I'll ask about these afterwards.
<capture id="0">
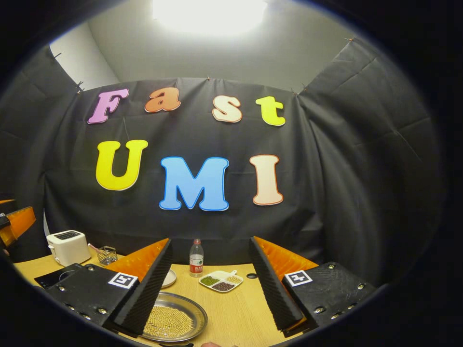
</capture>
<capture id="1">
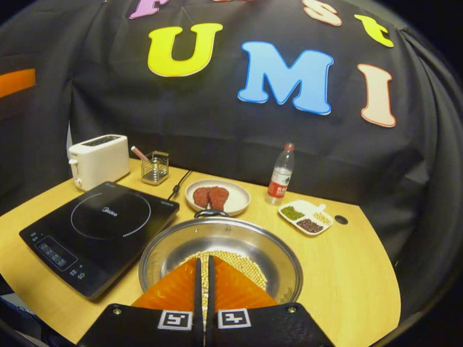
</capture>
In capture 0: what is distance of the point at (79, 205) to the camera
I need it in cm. approximately 56.6 cm
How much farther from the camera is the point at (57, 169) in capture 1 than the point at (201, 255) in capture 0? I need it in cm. 22.0 cm
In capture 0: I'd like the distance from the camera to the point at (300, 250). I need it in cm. approximately 75.9 cm
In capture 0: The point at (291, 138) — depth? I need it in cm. approximately 92.2 cm
